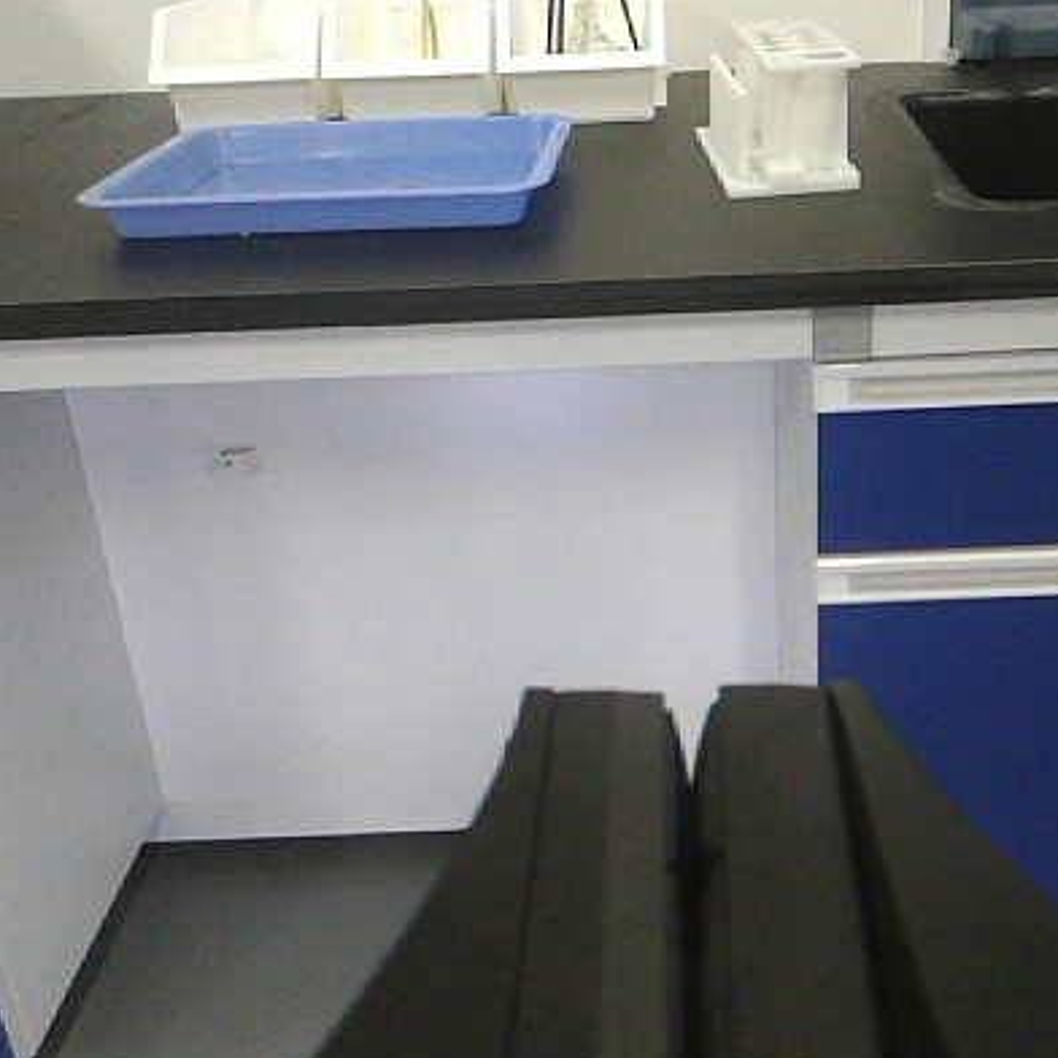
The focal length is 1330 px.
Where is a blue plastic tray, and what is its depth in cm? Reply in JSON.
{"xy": [157, 198], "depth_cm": 101.7}
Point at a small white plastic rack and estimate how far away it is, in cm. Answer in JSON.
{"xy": [775, 138], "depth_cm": 100.8}
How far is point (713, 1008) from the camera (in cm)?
7.9
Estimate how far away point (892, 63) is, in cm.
149.1
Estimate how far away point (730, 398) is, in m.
1.261
